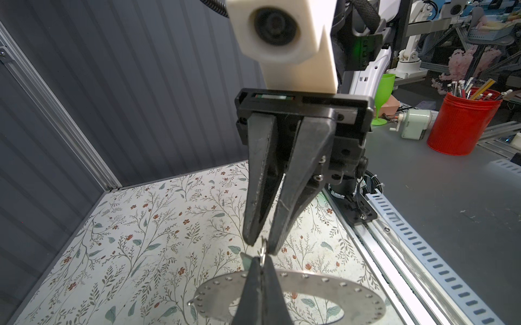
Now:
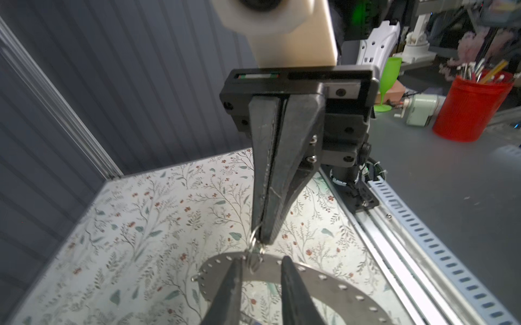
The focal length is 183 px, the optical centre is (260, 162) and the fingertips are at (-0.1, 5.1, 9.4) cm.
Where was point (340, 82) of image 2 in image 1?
[339, 108]
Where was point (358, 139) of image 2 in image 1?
[353, 160]
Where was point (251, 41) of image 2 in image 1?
[263, 67]
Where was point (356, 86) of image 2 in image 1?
[353, 113]
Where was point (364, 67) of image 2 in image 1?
[361, 97]
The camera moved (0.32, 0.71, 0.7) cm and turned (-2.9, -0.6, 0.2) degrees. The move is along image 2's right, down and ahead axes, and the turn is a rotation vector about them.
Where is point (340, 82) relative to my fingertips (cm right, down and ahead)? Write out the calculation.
Same point in image 1: (339, 108)
Lens distortion: small
Corrected for the turn = (339, 108) rotated by (2.9, 0.6, -0.2) degrees = (342, 97)
Shift in y = 97 - 82 = 15 px
Pixels from centre = 97 - 162 = -65 px
Depth = (focal length * move down - pixels from centre * move ahead) / shift = (183 * 0.71 - (-65) * 0.7) / 15 = (129.93 - (-45.5)) / 15 = 175.43 / 15 = 11.7 cm
Right of the camera ~ 5.1 cm
Down from the camera ~ -4.8 cm
Offset = (right, down, depth) - fingertips = (5.1, -4.8, 11.7) - (-0.1, 5.1, 9.4) = (5.2, -9.9, 2.3) cm
Between the fingers? no
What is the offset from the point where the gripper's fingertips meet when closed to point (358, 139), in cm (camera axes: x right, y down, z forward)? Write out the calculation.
Same point in image 1: (353, 160)
Lens distortion: small
Corrected for the turn = (353, 160) rotated by (2.9, 0.6, -0.2) degrees = (356, 150)
Shift in y = 150 - 139 = 11 px
Pixels from centre = 150 - 162 = -12 px
Depth = (focal length * move down - pixels from centre * move ahead) / shift = (183 * 0.71 - (-12) * 0.7) / 11 = (129.93 - (-8.4)) / 11 = 138.33 / 11 = 12.6 cm
Right of the camera = (x - centre x) * depth / focal length = (358 - 260) * 12.6 / 183 = 6.7 cm
Down from the camera = (y - centre y) * depth / focal length = (139 - 162) * 12.6 / 183 = -1.6 cm
Offset = (right, down, depth) - fingertips = (6.7, -1.6, 12.6) - (-0.1, 5.1, 9.4) = (6.8, -6.7, 3.2) cm
Between the fingers? no
